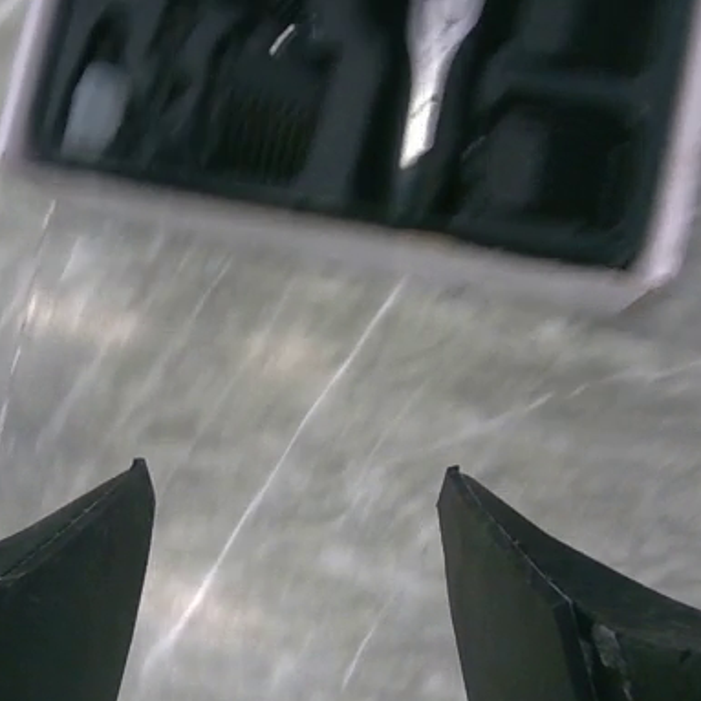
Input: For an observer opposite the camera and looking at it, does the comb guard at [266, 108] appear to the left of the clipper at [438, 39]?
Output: no
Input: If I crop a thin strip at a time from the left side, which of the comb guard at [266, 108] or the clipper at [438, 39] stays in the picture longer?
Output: the clipper
